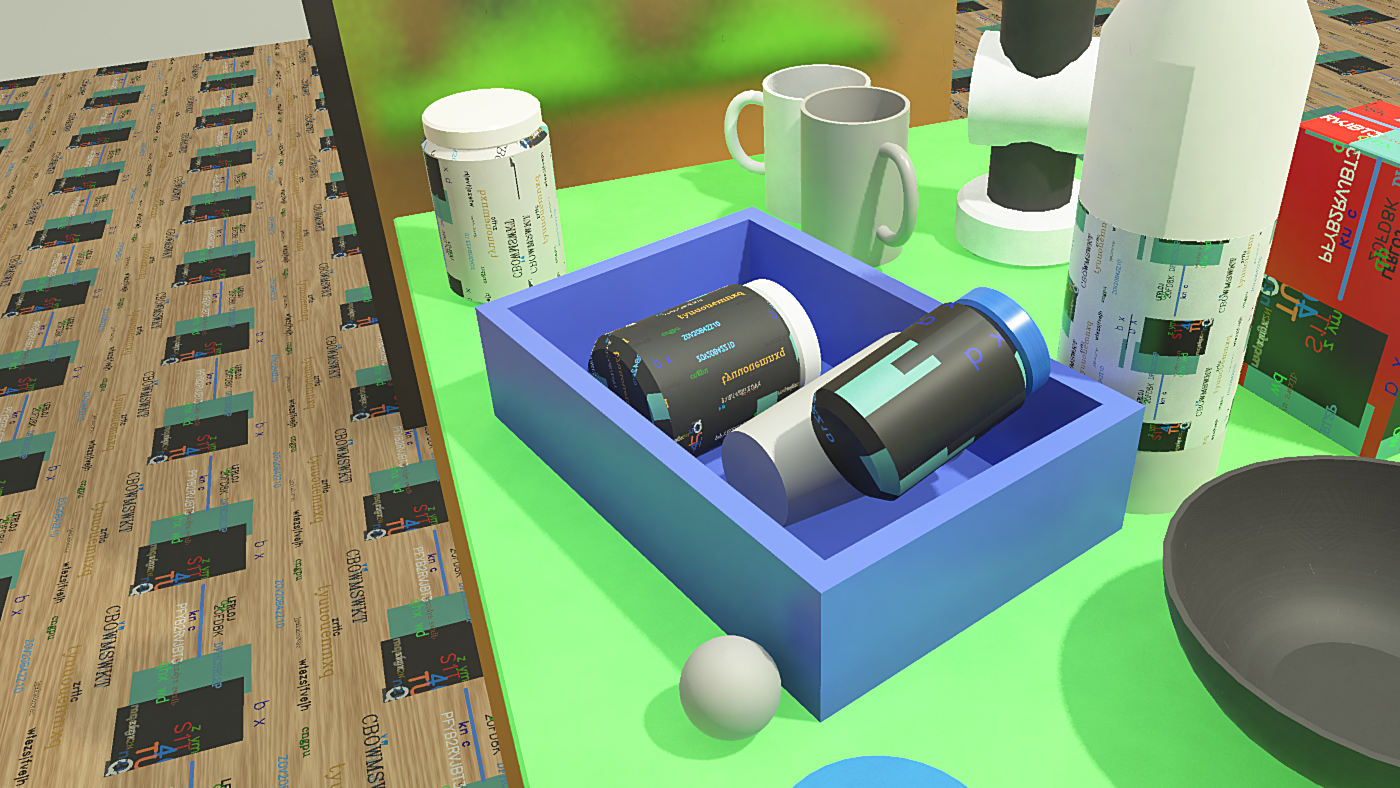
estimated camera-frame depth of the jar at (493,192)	76.6 centimeters.
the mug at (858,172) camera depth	79.5 centimeters.
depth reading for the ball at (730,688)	46.8 centimeters.
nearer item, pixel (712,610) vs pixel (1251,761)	Pixel (1251,761).
